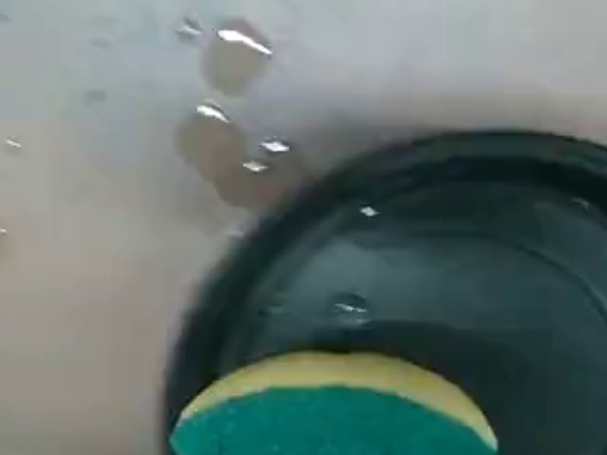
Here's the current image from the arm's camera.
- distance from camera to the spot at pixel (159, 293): 0.211 m
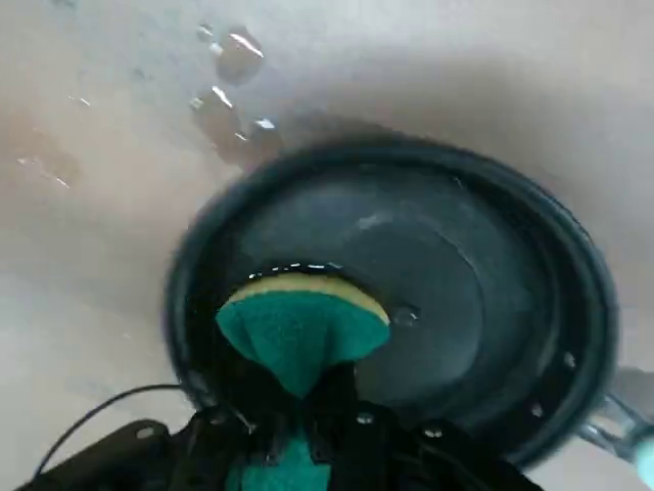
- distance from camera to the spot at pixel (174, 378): 0.205 m
